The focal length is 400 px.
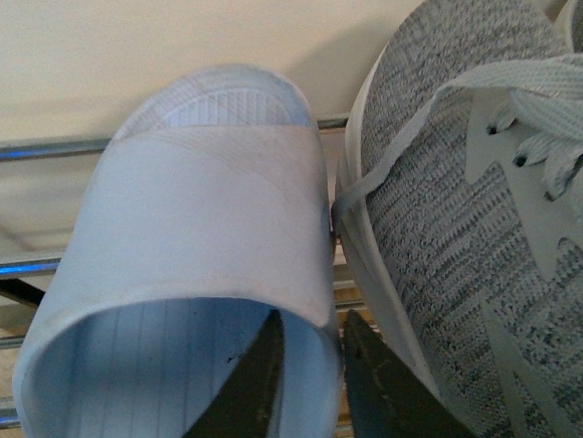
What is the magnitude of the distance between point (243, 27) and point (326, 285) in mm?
145

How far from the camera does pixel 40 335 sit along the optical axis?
8.8cm

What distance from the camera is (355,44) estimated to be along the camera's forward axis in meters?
0.213

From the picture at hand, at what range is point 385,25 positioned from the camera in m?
0.206

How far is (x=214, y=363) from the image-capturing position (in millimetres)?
137

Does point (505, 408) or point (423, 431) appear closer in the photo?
point (423, 431)

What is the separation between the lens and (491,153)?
107mm

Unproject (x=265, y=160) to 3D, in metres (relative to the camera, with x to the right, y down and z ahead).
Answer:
(-0.008, -0.018, 0.124)

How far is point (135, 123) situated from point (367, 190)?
90mm

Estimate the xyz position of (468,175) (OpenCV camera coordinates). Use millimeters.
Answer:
(49, -12, 112)

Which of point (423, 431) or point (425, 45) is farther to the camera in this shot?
point (425, 45)

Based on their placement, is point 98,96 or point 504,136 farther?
point 98,96

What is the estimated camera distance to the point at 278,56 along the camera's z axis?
8.34 inches

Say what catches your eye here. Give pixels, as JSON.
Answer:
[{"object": "grey knit lace-up sneaker", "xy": [462, 216]}]

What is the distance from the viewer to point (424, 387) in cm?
7.1

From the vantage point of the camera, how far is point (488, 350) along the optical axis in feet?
0.316

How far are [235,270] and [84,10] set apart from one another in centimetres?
15.4

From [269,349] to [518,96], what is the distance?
8.7 centimetres
